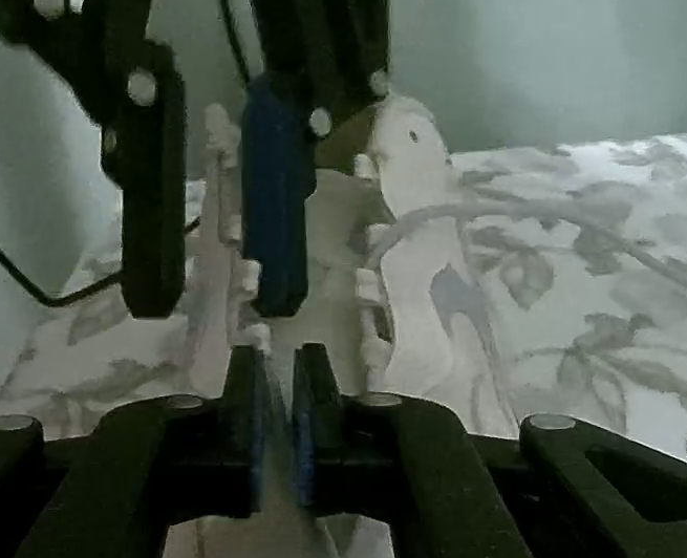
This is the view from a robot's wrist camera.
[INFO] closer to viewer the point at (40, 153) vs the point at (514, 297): The point at (514, 297)
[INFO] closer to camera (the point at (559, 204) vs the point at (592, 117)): The point at (559, 204)
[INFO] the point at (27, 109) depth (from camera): 60.6 cm
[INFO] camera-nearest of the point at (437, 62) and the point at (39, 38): The point at (39, 38)
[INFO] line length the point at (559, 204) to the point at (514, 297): 12.1 cm
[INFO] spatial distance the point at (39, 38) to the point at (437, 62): 45.1 cm
